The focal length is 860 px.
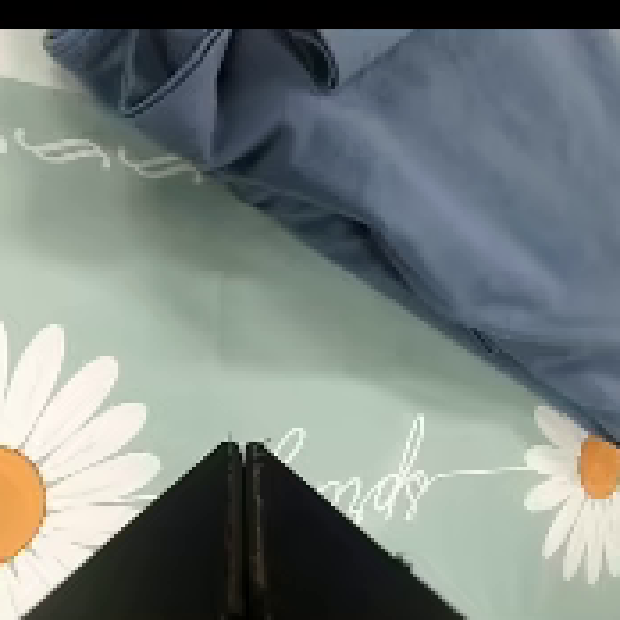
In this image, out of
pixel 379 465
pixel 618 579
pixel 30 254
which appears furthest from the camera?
pixel 618 579

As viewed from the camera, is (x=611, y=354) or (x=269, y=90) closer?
(x=269, y=90)

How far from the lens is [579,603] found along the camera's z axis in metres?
0.436

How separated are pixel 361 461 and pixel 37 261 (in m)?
0.155

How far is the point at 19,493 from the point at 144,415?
0.049 metres

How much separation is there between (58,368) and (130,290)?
3.6 centimetres

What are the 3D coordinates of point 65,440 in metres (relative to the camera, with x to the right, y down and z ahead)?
(-0.079, 0.042, 0.271)

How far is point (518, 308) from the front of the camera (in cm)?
37.2

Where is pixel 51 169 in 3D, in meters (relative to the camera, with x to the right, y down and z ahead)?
(-0.082, -0.045, 0.270)

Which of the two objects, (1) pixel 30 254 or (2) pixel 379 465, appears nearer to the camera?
(1) pixel 30 254

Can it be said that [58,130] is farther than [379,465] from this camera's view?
No

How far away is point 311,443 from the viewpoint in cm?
33.3

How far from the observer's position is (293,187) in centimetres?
30.5

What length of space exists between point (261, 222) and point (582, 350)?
174mm

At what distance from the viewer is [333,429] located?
1.113 ft

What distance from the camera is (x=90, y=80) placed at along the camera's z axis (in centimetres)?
27.6

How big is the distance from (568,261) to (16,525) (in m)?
0.266

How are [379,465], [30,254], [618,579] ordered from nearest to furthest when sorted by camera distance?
[30,254] → [379,465] → [618,579]

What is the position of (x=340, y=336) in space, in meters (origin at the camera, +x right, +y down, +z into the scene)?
(0.012, 0.011, 0.342)

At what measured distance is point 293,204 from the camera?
327mm

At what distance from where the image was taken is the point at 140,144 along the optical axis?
28.9 centimetres

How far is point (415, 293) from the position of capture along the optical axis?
0.360 meters

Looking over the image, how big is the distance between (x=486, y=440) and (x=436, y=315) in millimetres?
66
